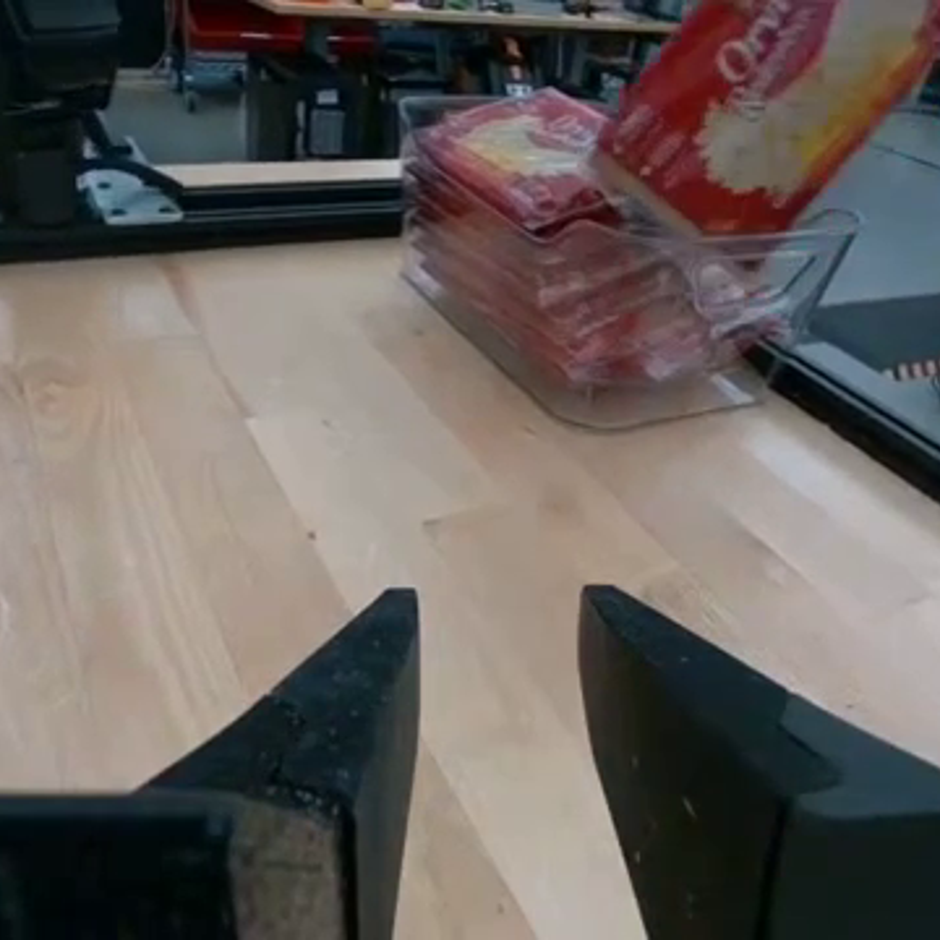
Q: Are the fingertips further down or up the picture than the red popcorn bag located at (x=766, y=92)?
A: down
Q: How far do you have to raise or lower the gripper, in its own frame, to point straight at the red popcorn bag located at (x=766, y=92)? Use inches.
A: up by 3.2
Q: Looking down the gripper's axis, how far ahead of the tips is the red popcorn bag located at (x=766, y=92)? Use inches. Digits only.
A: 10.7
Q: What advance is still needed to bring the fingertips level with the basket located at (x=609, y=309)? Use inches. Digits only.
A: 12.5
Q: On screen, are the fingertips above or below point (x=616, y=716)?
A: above
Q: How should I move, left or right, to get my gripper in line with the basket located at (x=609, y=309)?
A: right
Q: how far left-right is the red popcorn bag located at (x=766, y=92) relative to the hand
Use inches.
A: right by 5.0
